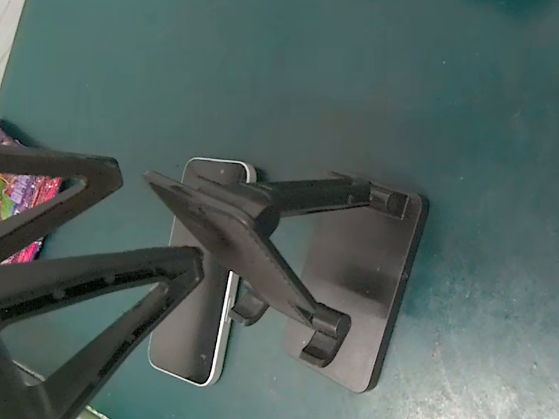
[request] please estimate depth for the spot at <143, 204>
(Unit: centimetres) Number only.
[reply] 46.0
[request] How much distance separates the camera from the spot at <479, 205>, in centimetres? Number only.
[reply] 25.0
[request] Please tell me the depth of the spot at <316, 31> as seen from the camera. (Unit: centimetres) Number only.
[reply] 36.0
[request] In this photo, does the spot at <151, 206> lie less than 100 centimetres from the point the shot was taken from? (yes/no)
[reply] Yes
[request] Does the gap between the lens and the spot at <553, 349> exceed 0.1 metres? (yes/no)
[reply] Yes
